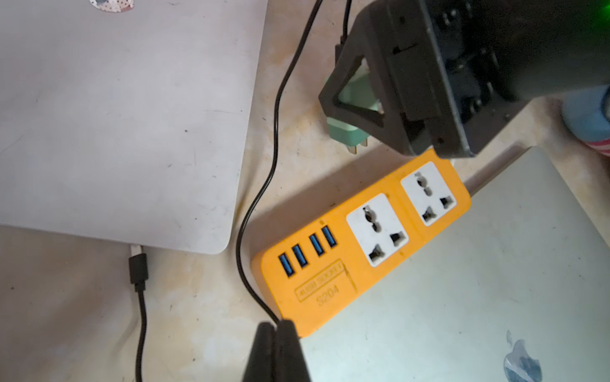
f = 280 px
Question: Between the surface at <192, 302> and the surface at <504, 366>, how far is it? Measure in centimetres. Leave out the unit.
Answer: 22

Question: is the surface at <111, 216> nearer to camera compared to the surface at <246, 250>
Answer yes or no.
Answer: Yes.

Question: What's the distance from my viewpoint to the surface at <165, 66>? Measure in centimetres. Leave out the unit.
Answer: 18

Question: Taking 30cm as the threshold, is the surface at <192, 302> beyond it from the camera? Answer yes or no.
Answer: No.

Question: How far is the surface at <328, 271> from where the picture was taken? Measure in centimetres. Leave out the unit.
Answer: 17

